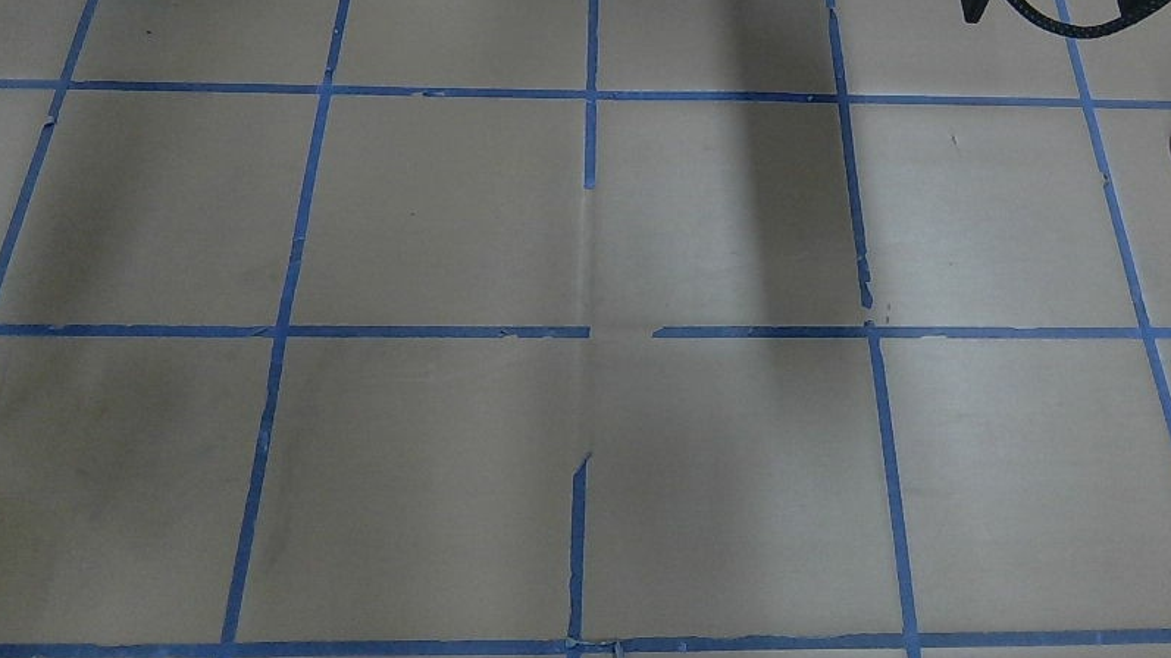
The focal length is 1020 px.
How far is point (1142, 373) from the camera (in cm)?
86.1
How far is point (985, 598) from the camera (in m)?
0.763
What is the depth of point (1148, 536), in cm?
79.1
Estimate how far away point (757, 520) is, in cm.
78.3
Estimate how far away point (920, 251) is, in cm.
90.7
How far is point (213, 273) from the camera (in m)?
0.864
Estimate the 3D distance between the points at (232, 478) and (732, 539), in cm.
38.3
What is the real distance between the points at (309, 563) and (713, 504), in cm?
30.2
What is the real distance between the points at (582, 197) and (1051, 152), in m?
0.440
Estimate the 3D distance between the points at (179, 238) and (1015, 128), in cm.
76.3
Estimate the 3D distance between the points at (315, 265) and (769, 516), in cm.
42.9
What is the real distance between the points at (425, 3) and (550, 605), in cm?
57.9
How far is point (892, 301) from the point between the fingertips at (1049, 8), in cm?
35.6
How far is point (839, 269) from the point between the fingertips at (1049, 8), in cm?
36.3
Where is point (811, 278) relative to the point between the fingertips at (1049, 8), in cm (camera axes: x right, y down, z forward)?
-9.5, 18.4, 30.0
